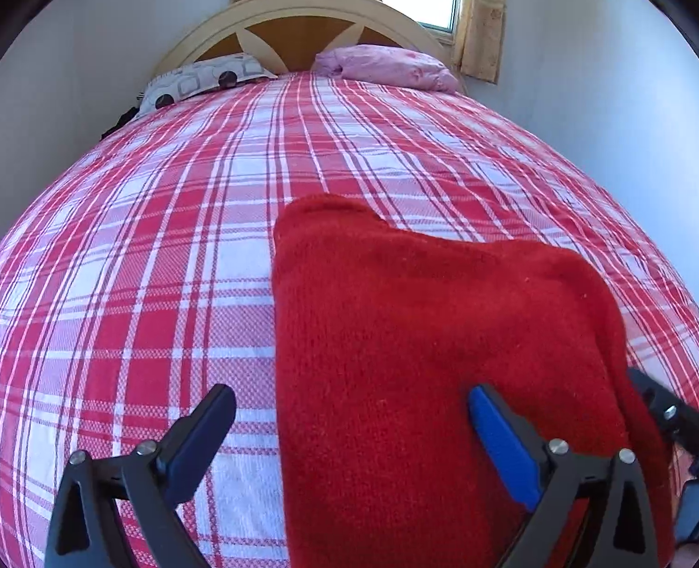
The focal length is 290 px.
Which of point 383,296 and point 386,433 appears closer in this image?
point 386,433

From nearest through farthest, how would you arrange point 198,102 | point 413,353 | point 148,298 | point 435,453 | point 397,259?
point 435,453, point 413,353, point 397,259, point 148,298, point 198,102

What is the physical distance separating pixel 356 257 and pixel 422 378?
0.225ft

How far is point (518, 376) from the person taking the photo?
10.1 centimetres

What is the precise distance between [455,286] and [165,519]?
0.147 metres

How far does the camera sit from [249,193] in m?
0.270

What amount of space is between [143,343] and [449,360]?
17.9 centimetres

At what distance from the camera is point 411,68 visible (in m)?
0.924

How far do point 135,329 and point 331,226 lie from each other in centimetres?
14.9

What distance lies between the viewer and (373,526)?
0.220 feet

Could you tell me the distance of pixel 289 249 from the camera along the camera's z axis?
0.152 meters

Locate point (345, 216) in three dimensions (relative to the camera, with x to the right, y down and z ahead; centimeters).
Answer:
(-0.3, -4.1, 17.3)

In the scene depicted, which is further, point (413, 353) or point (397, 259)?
point (397, 259)

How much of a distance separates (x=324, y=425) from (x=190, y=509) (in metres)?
0.087

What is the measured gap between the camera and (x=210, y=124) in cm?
49.0

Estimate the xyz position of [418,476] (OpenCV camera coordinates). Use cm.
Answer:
(2.4, 6.4, 7.9)

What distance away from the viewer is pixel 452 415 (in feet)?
0.310

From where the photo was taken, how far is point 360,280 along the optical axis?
5.22 inches

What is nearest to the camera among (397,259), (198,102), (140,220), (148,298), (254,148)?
(397,259)

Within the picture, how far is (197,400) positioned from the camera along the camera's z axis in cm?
12.8

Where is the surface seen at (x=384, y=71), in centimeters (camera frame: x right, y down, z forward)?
(13.5, -84.3, 89.6)

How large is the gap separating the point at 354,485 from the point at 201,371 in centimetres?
10.9

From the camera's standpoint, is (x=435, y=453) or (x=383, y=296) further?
(x=383, y=296)
